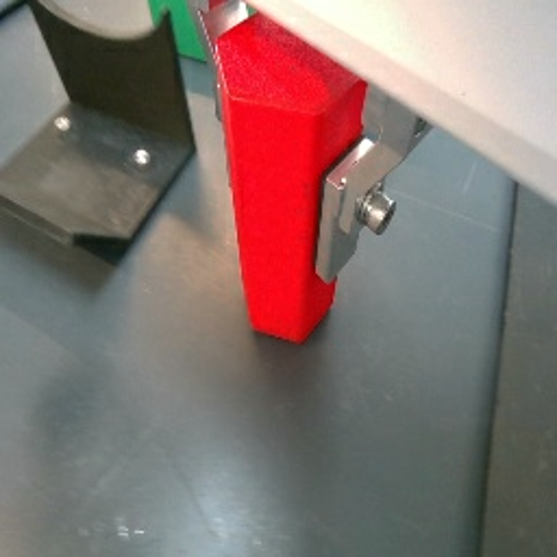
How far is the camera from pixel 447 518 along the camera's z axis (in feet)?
0.457

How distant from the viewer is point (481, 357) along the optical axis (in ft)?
0.558

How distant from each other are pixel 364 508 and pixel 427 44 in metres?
0.132

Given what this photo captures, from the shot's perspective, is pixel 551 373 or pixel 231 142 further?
pixel 551 373

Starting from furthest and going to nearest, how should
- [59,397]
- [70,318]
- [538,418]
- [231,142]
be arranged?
1. [70,318]
2. [59,397]
3. [538,418]
4. [231,142]

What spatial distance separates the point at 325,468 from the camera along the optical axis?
0.150m

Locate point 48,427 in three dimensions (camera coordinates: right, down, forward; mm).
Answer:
(-108, 54, 162)

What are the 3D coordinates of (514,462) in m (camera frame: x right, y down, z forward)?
(0.096, 0.055, 0.133)

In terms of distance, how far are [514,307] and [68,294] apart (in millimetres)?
242

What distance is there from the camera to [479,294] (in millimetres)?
186

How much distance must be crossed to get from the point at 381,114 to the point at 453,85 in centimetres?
3.4

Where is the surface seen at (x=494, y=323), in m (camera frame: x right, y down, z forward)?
(0.118, 0.018, 0.178)

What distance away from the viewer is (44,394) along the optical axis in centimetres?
17.0

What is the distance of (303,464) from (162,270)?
11.5 centimetres

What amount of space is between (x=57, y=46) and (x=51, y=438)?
20.6 centimetres

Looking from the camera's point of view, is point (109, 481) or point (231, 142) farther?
point (109, 481)

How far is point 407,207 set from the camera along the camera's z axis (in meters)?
0.217

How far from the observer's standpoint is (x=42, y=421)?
16.4 cm

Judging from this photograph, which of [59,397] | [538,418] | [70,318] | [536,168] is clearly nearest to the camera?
[536,168]

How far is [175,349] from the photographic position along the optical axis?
17.8 centimetres

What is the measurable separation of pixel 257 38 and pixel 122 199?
0.464 ft

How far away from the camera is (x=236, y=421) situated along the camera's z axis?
16.1cm

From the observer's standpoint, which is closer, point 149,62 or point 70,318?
point 70,318
